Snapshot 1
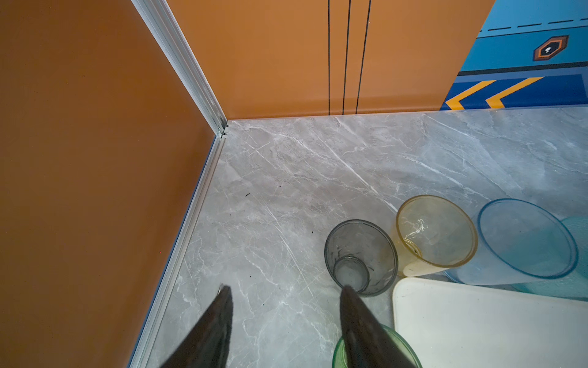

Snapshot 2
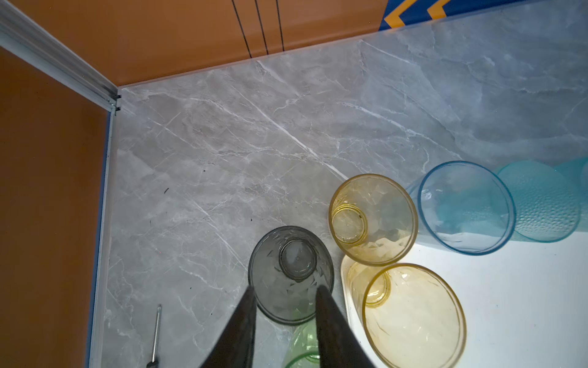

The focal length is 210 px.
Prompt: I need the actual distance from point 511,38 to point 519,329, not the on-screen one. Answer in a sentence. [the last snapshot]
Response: The direct distance between point 511,38 and point 519,329 works out to 45.2 cm.

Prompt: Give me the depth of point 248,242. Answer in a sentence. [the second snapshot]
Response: From where the picture was taken, point 248,242 is about 34.6 cm away.

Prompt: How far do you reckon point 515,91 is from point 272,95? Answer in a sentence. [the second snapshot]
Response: The Euclidean distance from point 515,91 to point 272,95 measures 42.5 cm.

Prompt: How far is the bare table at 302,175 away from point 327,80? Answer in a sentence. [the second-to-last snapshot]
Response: Taking depth into account, the bare table at 302,175 and point 327,80 are 22.9 cm apart.

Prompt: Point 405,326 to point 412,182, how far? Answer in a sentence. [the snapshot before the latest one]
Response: Point 412,182 lies at a distance from point 405,326 of about 24.4 cm.

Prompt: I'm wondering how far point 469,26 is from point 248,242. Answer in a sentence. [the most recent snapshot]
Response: From point 248,242 to point 469,26 it is 55.5 cm.

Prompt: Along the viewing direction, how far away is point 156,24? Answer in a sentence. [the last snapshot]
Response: Along the camera's viewing axis, point 156,24 is 36.4 cm out.

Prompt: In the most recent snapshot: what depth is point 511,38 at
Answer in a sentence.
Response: Point 511,38 lies at roughly 37.6 cm from the camera.

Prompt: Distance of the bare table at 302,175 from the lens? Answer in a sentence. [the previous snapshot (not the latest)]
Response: Along the camera's viewing axis, the bare table at 302,175 is 48.1 cm out.

